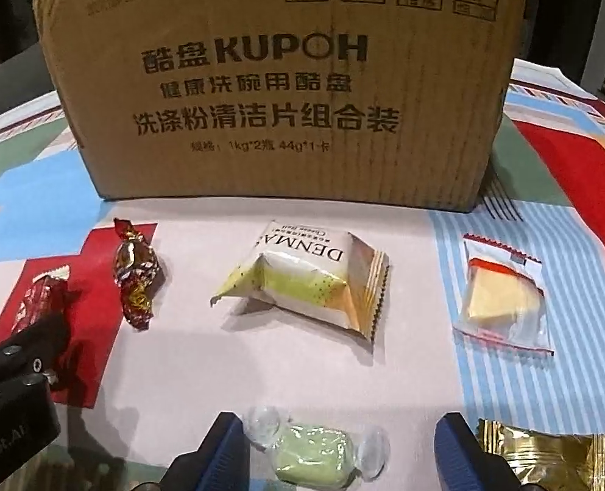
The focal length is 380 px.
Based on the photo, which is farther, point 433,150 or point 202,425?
point 433,150

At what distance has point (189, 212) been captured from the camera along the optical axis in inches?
8.15

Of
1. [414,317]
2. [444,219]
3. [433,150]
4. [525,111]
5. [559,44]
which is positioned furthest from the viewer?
[559,44]

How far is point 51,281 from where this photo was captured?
0.16 metres

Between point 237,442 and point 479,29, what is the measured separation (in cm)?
17.3

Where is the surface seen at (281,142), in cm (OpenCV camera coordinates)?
(-1.1, -5.1, 18.2)

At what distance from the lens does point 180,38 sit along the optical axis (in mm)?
145

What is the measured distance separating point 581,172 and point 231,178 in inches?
10.10

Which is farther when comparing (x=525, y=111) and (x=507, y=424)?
(x=525, y=111)

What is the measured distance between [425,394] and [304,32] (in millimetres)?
149

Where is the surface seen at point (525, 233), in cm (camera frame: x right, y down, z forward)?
(11.9, -1.1, 17.8)

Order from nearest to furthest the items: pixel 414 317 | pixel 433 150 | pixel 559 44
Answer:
pixel 414 317, pixel 433 150, pixel 559 44

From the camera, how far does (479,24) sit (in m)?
0.12

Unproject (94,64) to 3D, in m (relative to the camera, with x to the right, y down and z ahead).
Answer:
(-0.107, -0.097, 0.156)

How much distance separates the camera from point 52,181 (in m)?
0.27

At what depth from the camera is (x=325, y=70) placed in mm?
150

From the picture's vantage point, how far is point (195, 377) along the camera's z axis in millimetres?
133

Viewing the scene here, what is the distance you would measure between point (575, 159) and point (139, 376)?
0.34 m

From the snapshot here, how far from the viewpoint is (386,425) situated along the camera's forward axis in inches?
4.50

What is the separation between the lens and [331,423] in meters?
0.12

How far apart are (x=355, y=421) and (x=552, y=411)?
7.7 cm

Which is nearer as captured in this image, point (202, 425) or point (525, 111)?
point (202, 425)

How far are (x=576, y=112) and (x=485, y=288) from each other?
14.48 inches
